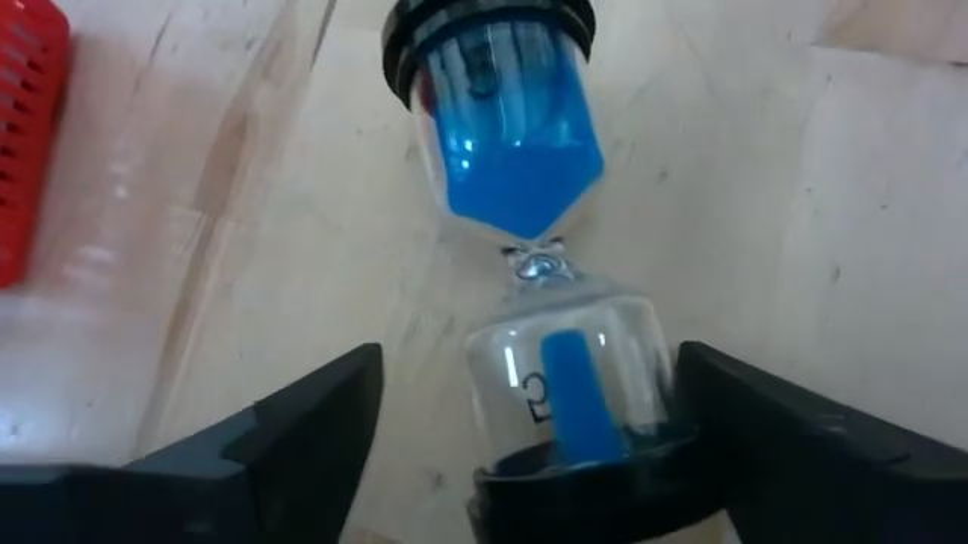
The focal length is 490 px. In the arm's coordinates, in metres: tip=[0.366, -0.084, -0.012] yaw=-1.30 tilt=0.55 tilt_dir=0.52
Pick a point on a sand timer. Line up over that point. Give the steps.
Sand timer: at (522, 227)
Going straight down, the gripper lands at: (533, 361)
Error right in the image ~ 0.000 m
Error up in the image ~ 0.025 m
Image right, in the arm's axes = (cos(yaw), sin(yaw)) = (cos(-1.30), sin(-1.30)) = (0.267, -0.964)
Image up, in the arm's axes = (-sin(yaw), cos(yaw)) = (0.964, 0.267)
Move = error right * image right + error up * image up = 0.000 * (0.267, -0.964) + 0.025 * (0.964, 0.267) = (0.024, 0.007) m
Target = tip + move = (0.366, -0.084) + (0.024, 0.007) = (0.390, -0.077) m
Length of the move = sqrt(0.024**2 + 0.007**2) = 0.025 m
Lined up already (within 0.02 m)? 0.025 >= 0.02, so no
